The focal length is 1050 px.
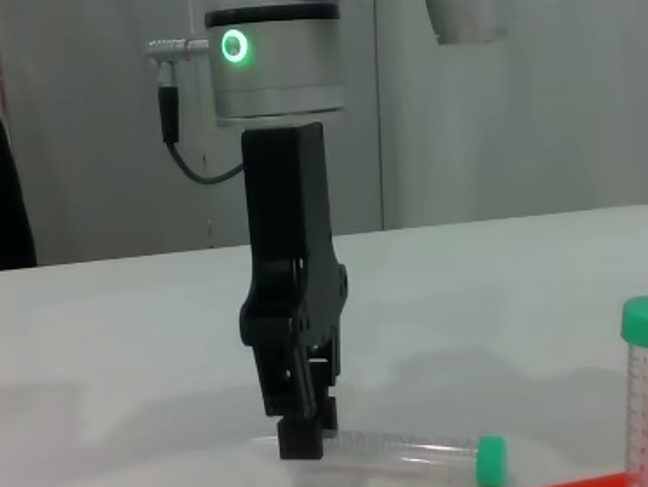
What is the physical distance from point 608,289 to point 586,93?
0.416 meters

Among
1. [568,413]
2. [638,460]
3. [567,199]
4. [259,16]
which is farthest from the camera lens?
[567,199]

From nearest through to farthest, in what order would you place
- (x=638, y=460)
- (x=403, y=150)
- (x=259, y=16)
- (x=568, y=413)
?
(x=638, y=460) → (x=259, y=16) → (x=568, y=413) → (x=403, y=150)

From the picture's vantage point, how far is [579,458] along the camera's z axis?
0.525 metres

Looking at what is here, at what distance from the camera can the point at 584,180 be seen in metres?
1.134

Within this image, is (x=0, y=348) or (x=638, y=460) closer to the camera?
(x=638, y=460)

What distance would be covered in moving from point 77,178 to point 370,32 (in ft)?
1.785

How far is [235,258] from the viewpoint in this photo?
0.834 metres

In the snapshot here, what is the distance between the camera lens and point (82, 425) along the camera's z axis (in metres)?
0.582

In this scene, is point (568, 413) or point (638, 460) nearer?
point (638, 460)

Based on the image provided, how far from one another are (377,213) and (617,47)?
2.730 ft

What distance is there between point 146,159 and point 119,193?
7.8 cm

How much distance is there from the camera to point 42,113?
68.17 inches

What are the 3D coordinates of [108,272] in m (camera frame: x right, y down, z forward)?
(-0.162, 0.021, 0.808)

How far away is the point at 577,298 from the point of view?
28.66 inches

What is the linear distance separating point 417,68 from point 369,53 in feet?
0.655

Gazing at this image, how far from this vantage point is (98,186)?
1786 mm

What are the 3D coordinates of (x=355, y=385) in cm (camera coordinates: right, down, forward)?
(1.8, 8.2, 61.3)

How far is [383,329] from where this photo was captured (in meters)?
0.689

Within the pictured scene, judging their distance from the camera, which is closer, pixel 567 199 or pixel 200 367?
pixel 200 367

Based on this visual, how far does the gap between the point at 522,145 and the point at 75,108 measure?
802mm

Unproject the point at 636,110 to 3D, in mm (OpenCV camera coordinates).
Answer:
(306, -130, 1012)

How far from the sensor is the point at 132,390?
0.619 metres
